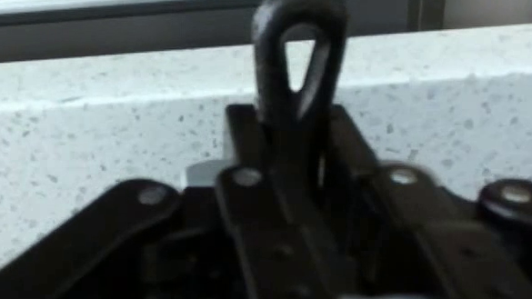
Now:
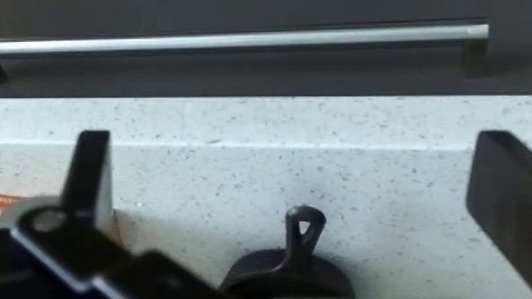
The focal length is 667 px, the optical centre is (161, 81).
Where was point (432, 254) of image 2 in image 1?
out of view
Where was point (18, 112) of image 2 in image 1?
out of view
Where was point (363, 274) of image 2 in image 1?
out of view
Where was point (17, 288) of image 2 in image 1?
on the gripper
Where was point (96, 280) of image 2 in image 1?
on the gripper
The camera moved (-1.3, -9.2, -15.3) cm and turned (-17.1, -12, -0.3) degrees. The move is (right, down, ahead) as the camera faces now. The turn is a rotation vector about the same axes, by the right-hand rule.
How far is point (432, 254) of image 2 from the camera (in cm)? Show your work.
Same point in image 1: out of view, so can't triangulate
Depth ≈ 39.0 cm
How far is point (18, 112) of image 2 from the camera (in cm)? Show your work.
Same point in image 1: out of view, so can't triangulate
Depth ≈ 41.6 cm
